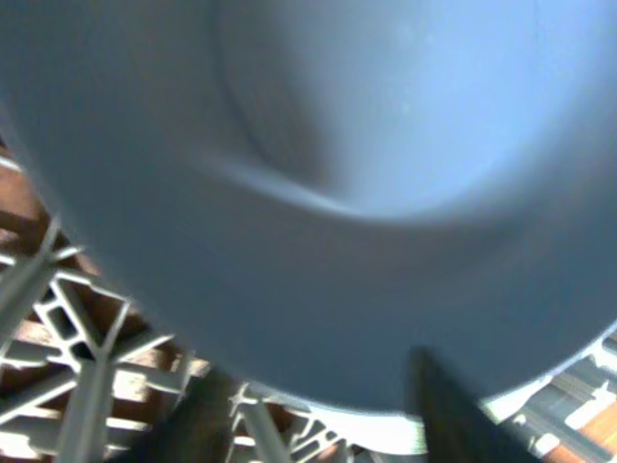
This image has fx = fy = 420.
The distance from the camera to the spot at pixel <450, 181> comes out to 16.6 centimetres.
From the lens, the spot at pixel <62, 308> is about 18.8 centimetres away.
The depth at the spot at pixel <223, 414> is 9.2 centimetres.
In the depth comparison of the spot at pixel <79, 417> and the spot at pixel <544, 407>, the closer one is the spot at pixel <79, 417>.
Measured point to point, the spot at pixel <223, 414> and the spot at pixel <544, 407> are 28.1 centimetres apart.
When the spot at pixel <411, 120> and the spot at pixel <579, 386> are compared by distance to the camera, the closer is the spot at pixel <411, 120>.
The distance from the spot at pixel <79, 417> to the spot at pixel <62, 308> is 5.1 centimetres.
